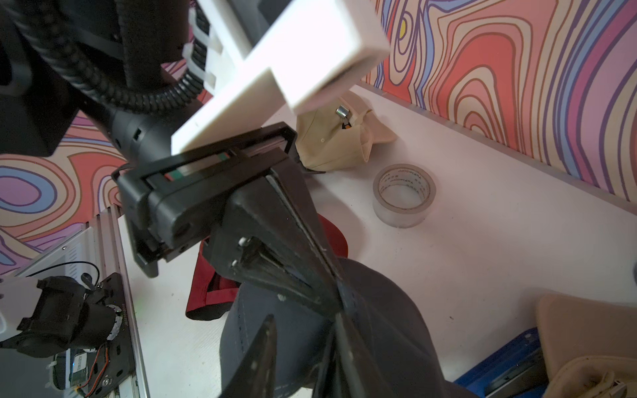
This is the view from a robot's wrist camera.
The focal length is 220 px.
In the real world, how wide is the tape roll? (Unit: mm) 95
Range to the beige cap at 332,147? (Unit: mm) 406
